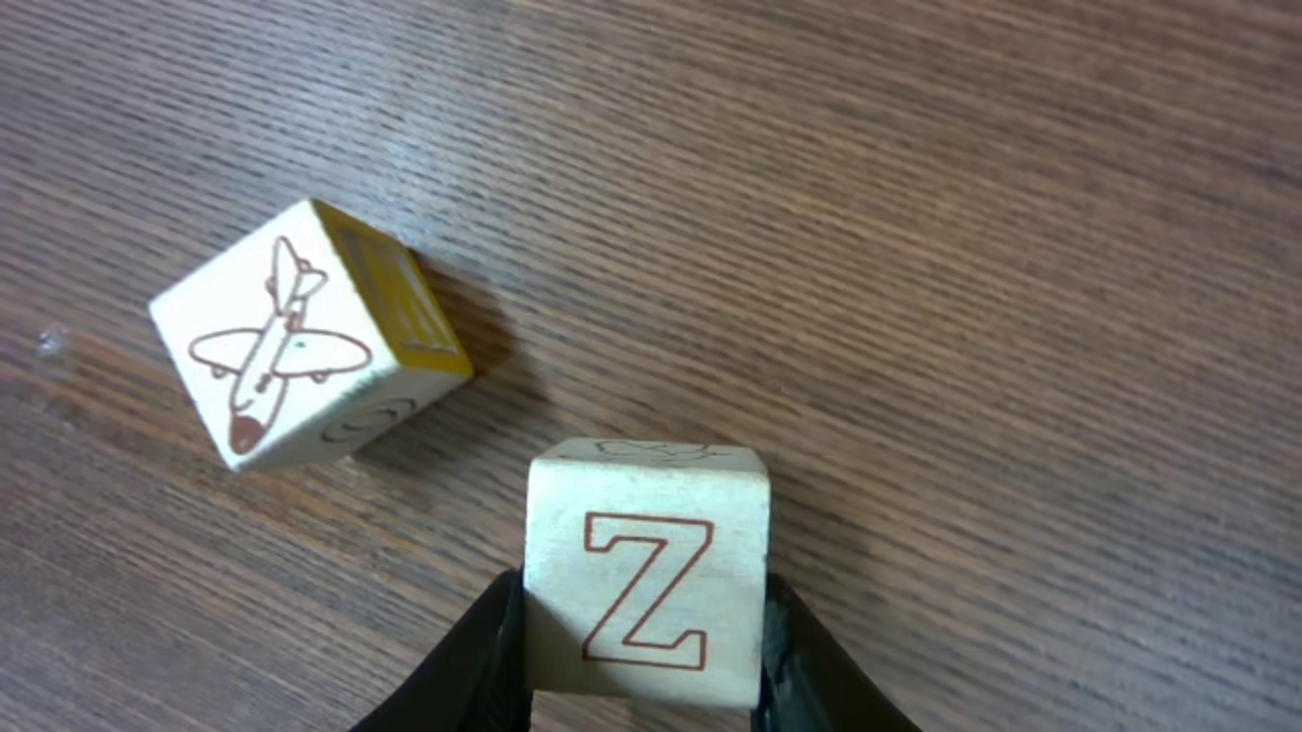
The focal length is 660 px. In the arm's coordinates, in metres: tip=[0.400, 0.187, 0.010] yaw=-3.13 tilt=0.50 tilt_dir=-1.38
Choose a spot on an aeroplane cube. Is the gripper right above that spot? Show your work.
Aeroplane cube: pixel (306, 332)
Going straight down, the gripper lands at: (643, 606)
Offset right in the picture ≈ -0.048 m
Offset up in the picture ≈ 0.039 m
Picture right, in the arm's axes = (cos(yaw), sin(yaw)) = (cos(-3.13), sin(-3.13)) = (-1.000, -0.012)
Picture up, in the arm's axes = (-sin(yaw), cos(yaw)) = (0.012, -1.000)
Move = offset right × picture right + offset up × picture up = -0.048 × (-1.000, -0.012) + 0.039 × (0.012, -1.000) = (0.048, -0.038) m
New position = tip + move = (0.400, 0.187) + (0.048, -0.038) = (0.448, 0.149) m
Length of the move = √(0.048² + (-0.038)²) = 0.061 m
Lined up (within 0.02 m)? 0.061 ≥ 0.02, so no
